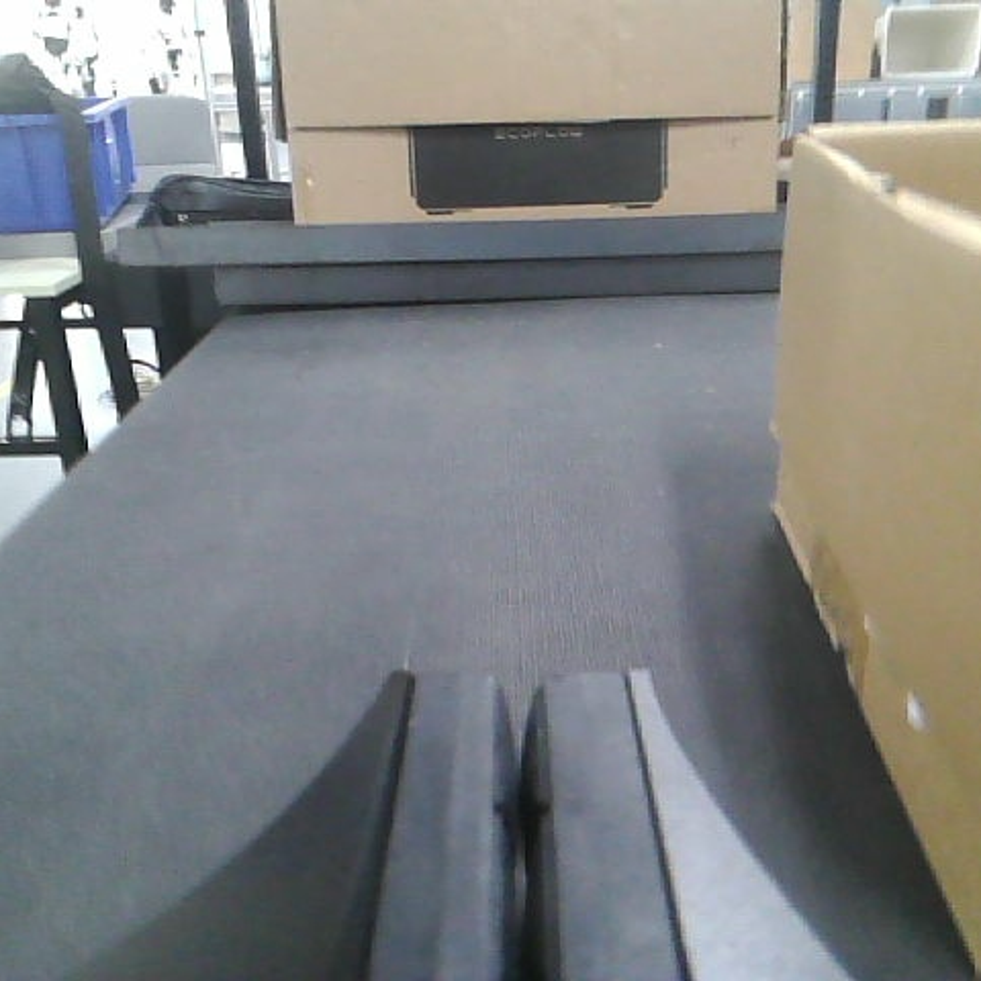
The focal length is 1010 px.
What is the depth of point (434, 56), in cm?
93.4
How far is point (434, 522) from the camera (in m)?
0.554
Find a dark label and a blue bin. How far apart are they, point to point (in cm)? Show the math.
Dark label: at (538, 168), depth ≈ 97.1 cm
Blue bin: at (11, 164), depth ≈ 143.8 cm
Offset across the image ≈ 73.9 cm
Depth offset = 143.8 - 97.1 = 46.7 cm
Distance = √(offset across the image² + depth offset²) = √(73.9² + 46.7²) = 87.4 cm
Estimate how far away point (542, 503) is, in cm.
56.8
